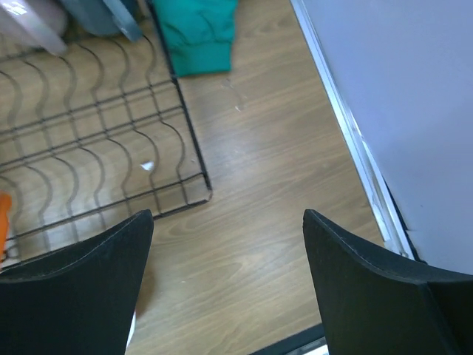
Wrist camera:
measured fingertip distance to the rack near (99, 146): 302 mm
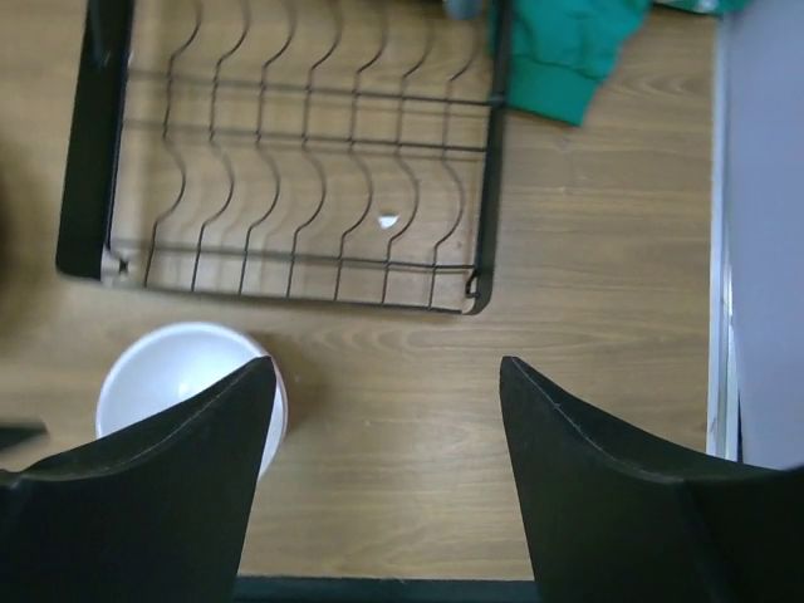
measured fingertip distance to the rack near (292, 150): 295 mm
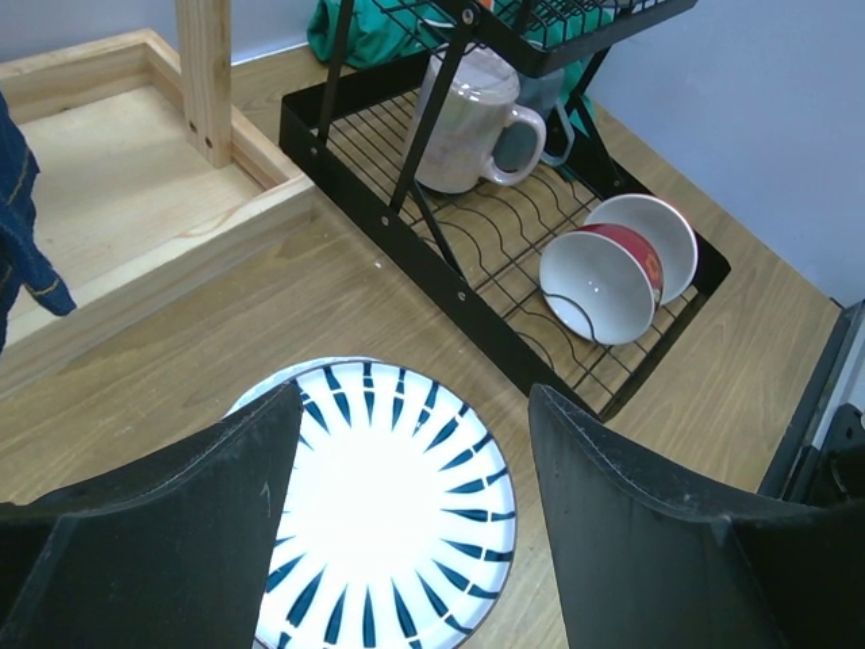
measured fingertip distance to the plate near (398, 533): 232 mm
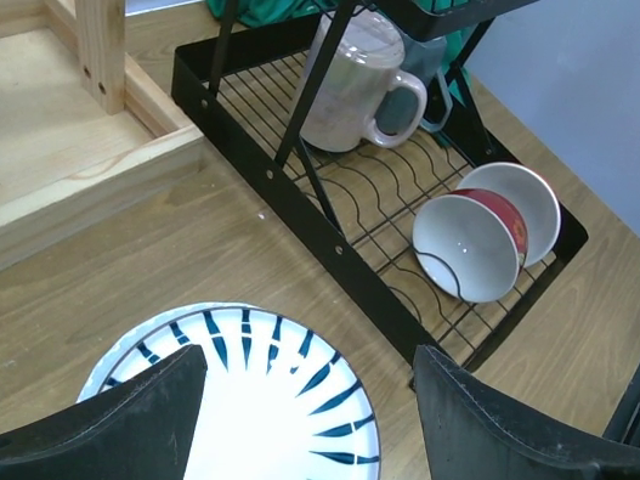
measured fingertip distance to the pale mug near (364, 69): 367 mm
